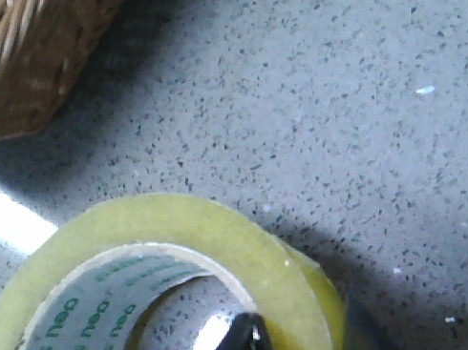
Q1. If only the right half of the picture were blacked out, would the tape located at (x=73, y=305) be mostly blacked out too?
A1. No

Q2. If air were blown at the tape located at (x=73, y=305) from the outside inward toward the photo's middle, which way would the tape located at (x=73, y=305) be pushed, right or left?
A2. Right

Q3. After a top-bottom mirror of this image, would the part of the yellow wicker basket located at (x=43, y=38) sit in the left or right half?
A3. Left

